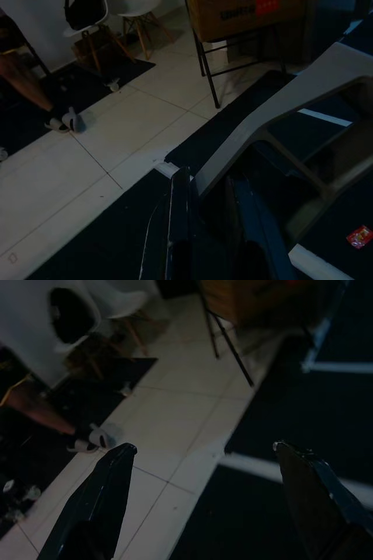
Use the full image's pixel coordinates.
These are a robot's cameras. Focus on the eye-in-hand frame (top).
> The wrapper at column 359, row 236 and the spot at column 77, row 224: which of them is farther from the lens?
the spot at column 77, row 224
> Does the spot at column 78, row 245 lie farther from the camera than the spot at column 111, row 160? Answer yes or no.
no
> Work out how much farther the spot at column 164, row 167 lies from the camera than the spot at column 212, row 164 does. Roughly is fine.
about 98 cm
